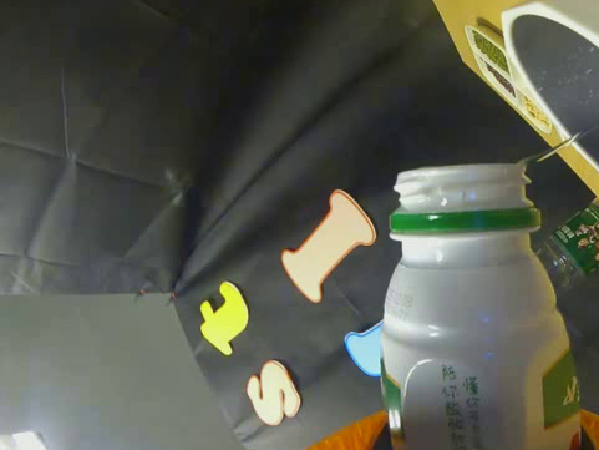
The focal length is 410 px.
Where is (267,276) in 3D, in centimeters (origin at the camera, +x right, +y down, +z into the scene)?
(-9.4, 15.4, 112.4)

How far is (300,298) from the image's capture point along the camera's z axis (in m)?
1.031

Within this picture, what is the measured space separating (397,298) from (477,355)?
2.6 centimetres

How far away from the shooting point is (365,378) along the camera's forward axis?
0.869 meters

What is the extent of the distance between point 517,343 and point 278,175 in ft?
3.218

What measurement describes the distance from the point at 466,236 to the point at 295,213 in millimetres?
978

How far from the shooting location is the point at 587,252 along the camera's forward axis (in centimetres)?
28.2

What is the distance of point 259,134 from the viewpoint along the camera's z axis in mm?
992

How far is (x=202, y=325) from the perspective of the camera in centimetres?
132.2

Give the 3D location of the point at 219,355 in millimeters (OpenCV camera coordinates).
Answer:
(-291, 455, 1259)

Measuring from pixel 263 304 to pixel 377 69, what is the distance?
74.5 cm

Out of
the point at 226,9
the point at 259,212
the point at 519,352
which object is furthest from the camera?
the point at 259,212

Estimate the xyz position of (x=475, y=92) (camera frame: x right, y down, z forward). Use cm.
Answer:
(35.0, -33.6, 78.3)

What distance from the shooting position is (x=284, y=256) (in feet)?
3.547

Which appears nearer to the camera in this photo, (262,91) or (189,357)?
(262,91)

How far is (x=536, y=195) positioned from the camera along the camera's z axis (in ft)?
2.182

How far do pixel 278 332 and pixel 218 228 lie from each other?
37.0cm

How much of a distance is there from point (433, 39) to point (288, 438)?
1.225m

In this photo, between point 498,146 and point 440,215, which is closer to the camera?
point 440,215

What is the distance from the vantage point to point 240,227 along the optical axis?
3.719 ft

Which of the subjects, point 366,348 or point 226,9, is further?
point 366,348

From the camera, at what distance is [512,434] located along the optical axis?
74 mm

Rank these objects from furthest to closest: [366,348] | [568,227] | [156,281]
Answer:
[156,281]
[366,348]
[568,227]
